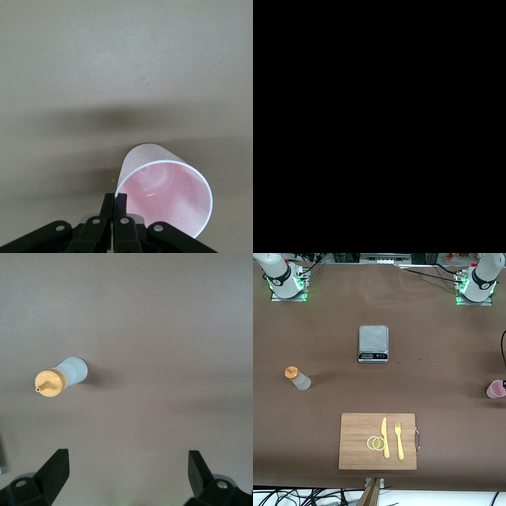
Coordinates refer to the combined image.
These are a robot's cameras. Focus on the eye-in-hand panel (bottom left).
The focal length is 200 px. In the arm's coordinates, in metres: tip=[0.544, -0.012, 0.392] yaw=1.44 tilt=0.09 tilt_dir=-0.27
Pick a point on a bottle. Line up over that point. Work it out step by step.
Bottle: at (60, 378)
Where the gripper would land: (139, 373)
Offset right in the picture ~ -0.147 m
Offset up in the picture ~ 0.017 m, ignoring height (the point only appears below the landing spot because of the viewpoint)
Picture right, in the arm's axes = (cos(yaw), sin(yaw)) = (cos(1.44), sin(1.44)) = (0.130, 0.991)
Picture up, in the arm's axes = (-sin(yaw), cos(yaw)) = (-0.991, 0.130)
Move = offset right * picture right + offset up * picture up = -0.147 * (0.130, 0.991) + 0.017 * (-0.991, 0.130) = (-0.036, -0.143) m
Goal = tip + move = (0.544, -0.012) + (-0.036, -0.143) = (0.508, -0.155) m
Length of the move = sqrt((-0.036)**2 + (-0.143)**2) = 0.147 m
Lined up to begin with (within 0.02 m)? 0.147 >= 0.02, so no
